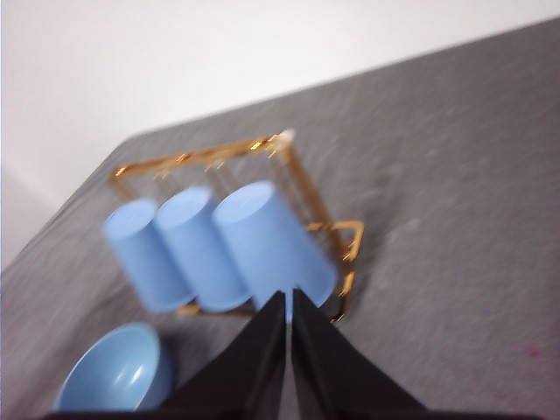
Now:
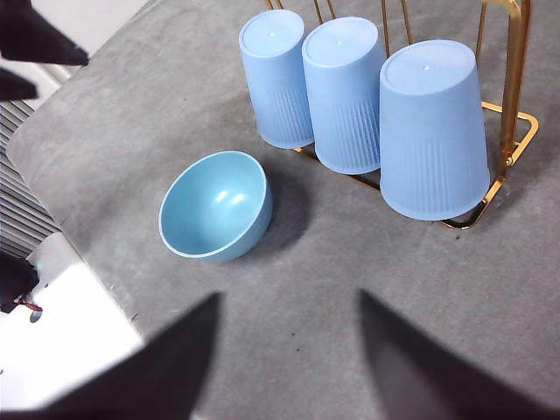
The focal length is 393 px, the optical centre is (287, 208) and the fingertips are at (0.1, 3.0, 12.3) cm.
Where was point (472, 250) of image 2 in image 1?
[351, 334]
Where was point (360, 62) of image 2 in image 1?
[203, 213]
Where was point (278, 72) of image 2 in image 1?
[143, 243]
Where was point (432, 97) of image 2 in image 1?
[253, 217]
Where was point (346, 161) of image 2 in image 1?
[226, 297]
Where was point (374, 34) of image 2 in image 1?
[208, 193]
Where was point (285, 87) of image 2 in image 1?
[153, 254]
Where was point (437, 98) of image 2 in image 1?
[257, 217]
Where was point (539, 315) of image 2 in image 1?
[418, 365]
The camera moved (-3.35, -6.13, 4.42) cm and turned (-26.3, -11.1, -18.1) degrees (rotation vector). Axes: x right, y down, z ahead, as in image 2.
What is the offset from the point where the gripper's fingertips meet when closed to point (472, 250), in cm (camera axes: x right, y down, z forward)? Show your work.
Same point in image 1: (351, 334)
Lens distortion: small
Corrected for the turn = (351, 334) rotated by (26.3, 11.1, 18.1) degrees = (413, 179)
Parallax in y = 179 - 250 = -71 px
Pixels from centre = 179 - 208 = -29 px
Depth = (focal length × move down - pixels from centre × move ahead) / parallax = (393 × (-6.13) - (-29) × 4.42) / (-71) = (-2409.09 - (-128.18)) / (-71) = -2280.91 / (-71) = 32.1 cm
Right of the camera = (x - centre x) × depth / focal length = (472 - 287) × 32.1 / 393 = 15.1 cm
Down from the camera = (y - centre y) × depth / focal length = (250 - 208) × 32.1 / 393 = 3.4 cm
Offset = (right, down, depth) - fingertips = (15.1, 3.4, 32.1) - (0.1, 3.0, 12.3) = (15.0, 0.4, 19.8) cm
Between the fingers? no
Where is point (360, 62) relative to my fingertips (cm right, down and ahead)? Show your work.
Same point in image 1: (203, 213)
Lens distortion: small
Corrected for the turn = (203, 213) rotated by (26.3, 11.1, 18.1) degrees = (309, 7)
Parallax in y = 7 - 62 = -55 px
Pixels from centre = 7 - 208 = -201 px
Depth = (focal length × move down - pixels from centre × move ahead) / parallax = (393 × (-6.13) - (-201) × 4.42) / (-55) = (-2409.09 - (-888.42)) / (-55) = -1520.67 / (-55) = 27.6 cm
Right of the camera = (x - centre x) × depth / focal length = (360 - 287) × 27.6 / 393 = 5.1 cm
Down from the camera = (y - centre y) × depth / focal length = (62 - 208) × 27.6 / 393 = -10.3 cm
Offset = (right, down, depth) - fingertips = (5.1, -10.3, 27.6) - (0.1, 3.0, 12.3) = (5.0, -13.3, 15.3) cm
Between the fingers? no
